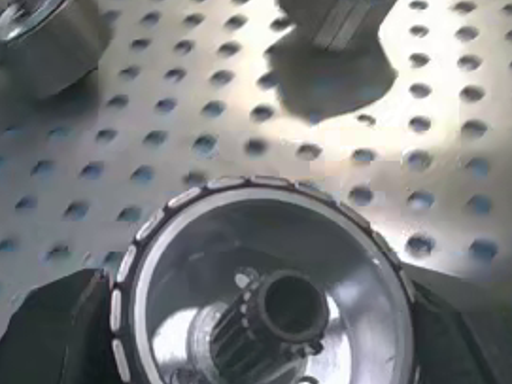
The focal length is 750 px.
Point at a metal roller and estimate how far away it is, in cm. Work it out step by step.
Pixel: (51, 36)
Opposite edges: (0, 66), (97, 7)
Apparent size = √((97 - 0)² + (66 - 7)²) = 114 px
Real size ≈ 3.6 cm
Distance from the camera = focal length × real size / apparent size = 750 × 3.6 / 114 = 23.7 cm
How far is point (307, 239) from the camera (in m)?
0.098
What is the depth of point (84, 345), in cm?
8.7
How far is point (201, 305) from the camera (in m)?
0.097
